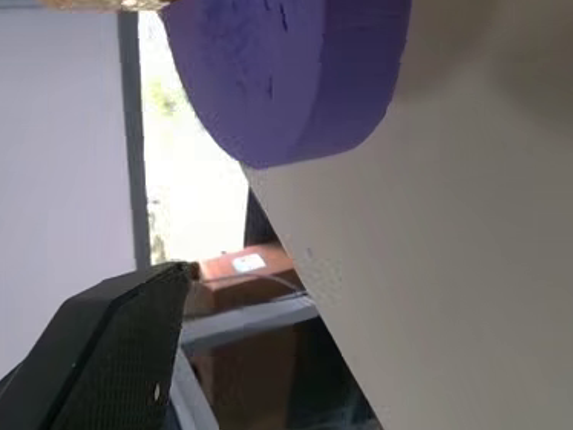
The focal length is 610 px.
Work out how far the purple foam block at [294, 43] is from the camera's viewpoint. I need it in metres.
0.128m

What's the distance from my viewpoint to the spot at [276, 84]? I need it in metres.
0.140m

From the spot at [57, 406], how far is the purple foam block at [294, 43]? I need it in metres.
0.090m

